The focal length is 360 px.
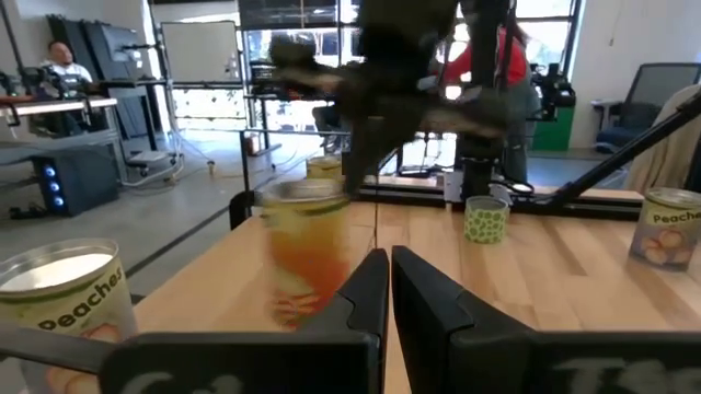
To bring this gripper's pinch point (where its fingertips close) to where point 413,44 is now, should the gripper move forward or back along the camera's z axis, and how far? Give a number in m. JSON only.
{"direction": "forward", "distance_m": 0.113}

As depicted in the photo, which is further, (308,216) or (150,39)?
(150,39)

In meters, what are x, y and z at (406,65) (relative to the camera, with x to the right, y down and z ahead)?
(0.036, -0.092, 0.241)

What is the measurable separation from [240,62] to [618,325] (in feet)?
12.91

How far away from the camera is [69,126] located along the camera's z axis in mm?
2965

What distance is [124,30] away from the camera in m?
3.71

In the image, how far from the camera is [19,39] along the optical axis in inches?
126.57

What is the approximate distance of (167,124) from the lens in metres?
3.89

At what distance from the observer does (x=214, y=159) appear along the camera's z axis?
3.79 m

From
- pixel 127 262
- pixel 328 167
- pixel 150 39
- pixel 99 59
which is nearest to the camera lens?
pixel 328 167

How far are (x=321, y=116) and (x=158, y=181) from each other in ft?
5.68

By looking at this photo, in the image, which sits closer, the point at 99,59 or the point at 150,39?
the point at 99,59

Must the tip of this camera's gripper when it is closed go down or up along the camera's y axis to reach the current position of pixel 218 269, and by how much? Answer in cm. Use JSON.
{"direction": "down", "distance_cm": 6.1}

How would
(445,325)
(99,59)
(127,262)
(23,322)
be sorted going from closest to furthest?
1. (445,325)
2. (23,322)
3. (127,262)
4. (99,59)

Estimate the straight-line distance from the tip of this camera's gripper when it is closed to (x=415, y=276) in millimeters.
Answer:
27

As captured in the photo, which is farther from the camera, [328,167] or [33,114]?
[33,114]

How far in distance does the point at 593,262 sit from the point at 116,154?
142.35 inches

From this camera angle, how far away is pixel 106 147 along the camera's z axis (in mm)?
2979

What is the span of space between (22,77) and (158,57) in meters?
1.29

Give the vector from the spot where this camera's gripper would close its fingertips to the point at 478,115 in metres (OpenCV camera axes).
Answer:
(0.076, -0.078, 0.135)

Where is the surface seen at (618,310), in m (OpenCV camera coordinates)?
(0.302, 0.126, 0.401)

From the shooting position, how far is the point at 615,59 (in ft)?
12.15

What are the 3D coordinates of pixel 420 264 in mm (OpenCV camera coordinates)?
(17, 16, 91)

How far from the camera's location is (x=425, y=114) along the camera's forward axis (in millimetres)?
241

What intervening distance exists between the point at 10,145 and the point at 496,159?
3.23 metres

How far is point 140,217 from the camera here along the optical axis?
2.64m

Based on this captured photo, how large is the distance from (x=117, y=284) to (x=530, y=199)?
2.180 ft
